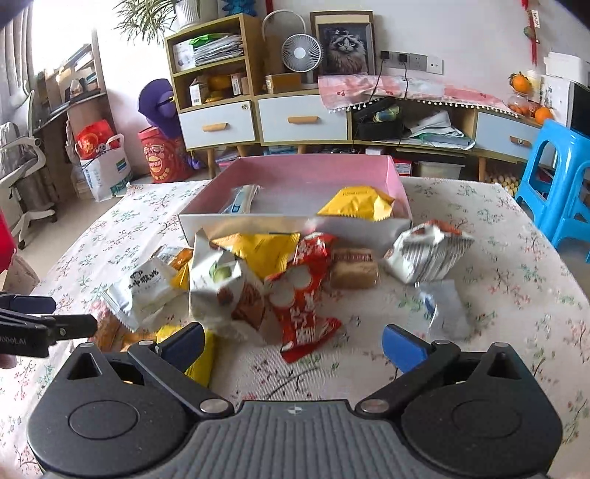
**Report the depth value at the spot at x=149, y=275.
a) 84.7 cm
b) 45.7 cm
c) 24.6 cm
d) 157.2 cm**
c) 24.6 cm

**What's the front-to-back distance from the spot at x=249, y=352 to the spot at x=162, y=280, relative to the camera?
a) 5.2 cm
b) 8.2 cm**
a) 5.2 cm

**Could you check which is nearer to the camera, the spot at x=513, y=296 or the spot at x=442, y=63?
a) the spot at x=442, y=63
b) the spot at x=513, y=296**
b) the spot at x=513, y=296

**Which is the more distant of the spot at x=486, y=318 and the spot at x=77, y=167?
a) the spot at x=486, y=318
b) the spot at x=77, y=167**
b) the spot at x=77, y=167

**How far would I have to move to get from the spot at x=513, y=296 to the spot at x=486, y=318 in a straight line?
a) 2.8 cm
b) 5.2 cm**
b) 5.2 cm

